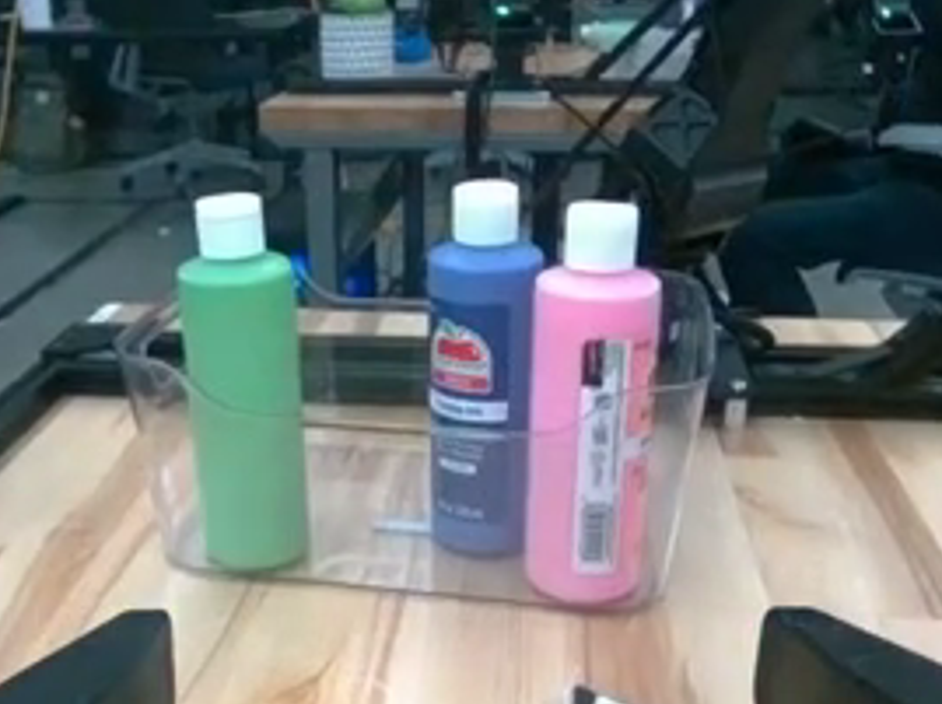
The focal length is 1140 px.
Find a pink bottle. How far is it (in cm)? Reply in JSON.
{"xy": [597, 323], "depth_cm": 42.2}
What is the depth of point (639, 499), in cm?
45.5
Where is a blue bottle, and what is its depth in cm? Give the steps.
Pixel: (488, 264)
Endpoints: (485, 180), (485, 555)
Apparent size = 555 - 180 = 375 px
Actual size ≈ 15.6 cm
Distance = focal length × actual size / apparent size = 1140 × 15.6 / 375 = 47.4 cm
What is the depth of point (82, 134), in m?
4.811
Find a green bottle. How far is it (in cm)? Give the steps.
Pixel: (239, 278)
Endpoints: (227, 193), (261, 570)
Apparent size = √((261 - 227)² + (570 - 193)²) = 379 px
Actual size ≈ 16.6 cm
Distance = focal length × actual size / apparent size = 1140 × 16.6 / 379 = 49.9 cm
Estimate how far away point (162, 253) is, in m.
3.951
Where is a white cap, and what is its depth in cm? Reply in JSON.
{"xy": [229, 211], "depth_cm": 46.2}
